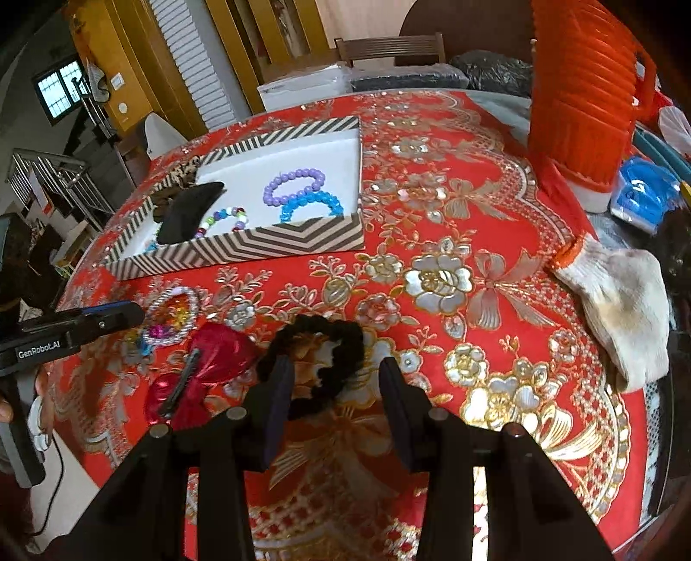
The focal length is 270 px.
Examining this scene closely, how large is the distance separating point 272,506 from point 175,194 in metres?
0.386

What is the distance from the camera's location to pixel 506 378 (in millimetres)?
124

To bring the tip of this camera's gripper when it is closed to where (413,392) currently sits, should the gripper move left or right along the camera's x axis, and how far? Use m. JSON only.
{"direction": "right", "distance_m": 0.029}

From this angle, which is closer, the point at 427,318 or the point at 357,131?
the point at 427,318

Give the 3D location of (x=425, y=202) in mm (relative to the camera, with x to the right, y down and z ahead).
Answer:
(83, -85, 220)

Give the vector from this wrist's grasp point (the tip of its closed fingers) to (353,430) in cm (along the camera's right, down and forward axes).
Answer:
(1.0, 3.7, 0.1)

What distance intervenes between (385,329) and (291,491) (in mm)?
113

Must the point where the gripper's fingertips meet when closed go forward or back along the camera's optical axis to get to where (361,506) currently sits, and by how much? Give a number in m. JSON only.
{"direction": "back", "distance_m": 0.025}

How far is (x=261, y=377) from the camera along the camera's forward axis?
15.8cm

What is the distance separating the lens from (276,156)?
0.340 m

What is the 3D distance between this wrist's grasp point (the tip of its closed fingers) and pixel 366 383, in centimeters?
2.7

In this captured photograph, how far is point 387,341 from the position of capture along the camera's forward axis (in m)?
0.156

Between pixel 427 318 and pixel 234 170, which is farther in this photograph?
pixel 234 170

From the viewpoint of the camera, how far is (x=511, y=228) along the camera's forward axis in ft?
0.595

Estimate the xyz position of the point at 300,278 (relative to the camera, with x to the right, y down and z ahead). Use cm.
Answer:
(-2.5, -1.3, 20.0)

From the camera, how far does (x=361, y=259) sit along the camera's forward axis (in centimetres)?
19.7

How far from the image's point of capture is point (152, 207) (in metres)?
0.330

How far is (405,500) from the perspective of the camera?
0.334 feet

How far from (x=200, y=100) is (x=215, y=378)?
1.373m

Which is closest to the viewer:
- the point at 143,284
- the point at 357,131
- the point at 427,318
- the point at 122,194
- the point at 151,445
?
the point at 151,445

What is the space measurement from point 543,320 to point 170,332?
28.9 centimetres

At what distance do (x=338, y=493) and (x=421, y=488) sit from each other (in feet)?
0.142

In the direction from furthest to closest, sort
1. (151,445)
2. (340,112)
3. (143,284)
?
(340,112), (143,284), (151,445)

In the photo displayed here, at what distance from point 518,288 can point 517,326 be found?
3.1 centimetres

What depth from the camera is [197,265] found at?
233mm

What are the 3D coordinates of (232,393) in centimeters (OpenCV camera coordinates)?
(-6.7, 6.5, 15.8)

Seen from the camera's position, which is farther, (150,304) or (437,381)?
(150,304)
